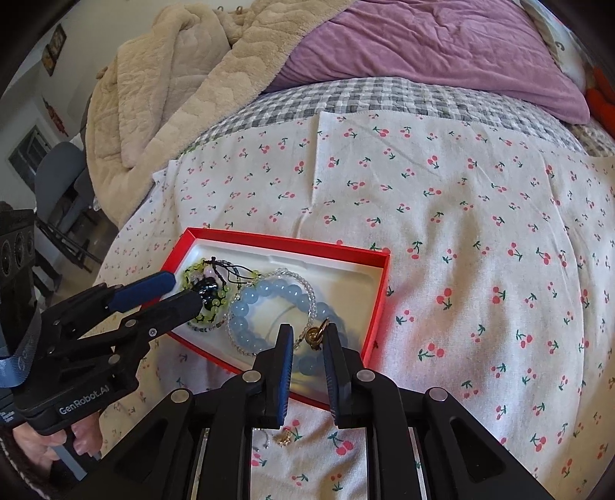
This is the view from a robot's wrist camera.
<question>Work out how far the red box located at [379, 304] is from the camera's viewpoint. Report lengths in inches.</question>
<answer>approximately 4.6 inches</answer>
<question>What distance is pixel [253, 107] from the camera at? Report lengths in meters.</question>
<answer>approximately 0.370 meters</answer>
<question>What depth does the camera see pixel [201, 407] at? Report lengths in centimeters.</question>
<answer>approximately 6.5 centimeters</answer>
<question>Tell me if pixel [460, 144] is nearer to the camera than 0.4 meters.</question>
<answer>yes</answer>
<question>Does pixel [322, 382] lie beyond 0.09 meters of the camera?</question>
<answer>yes</answer>
